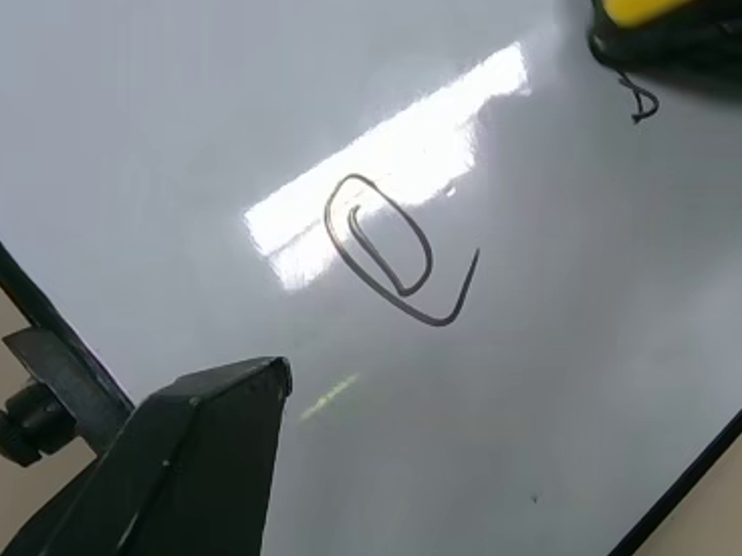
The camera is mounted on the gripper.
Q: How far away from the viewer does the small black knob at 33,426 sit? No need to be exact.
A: 14 cm.
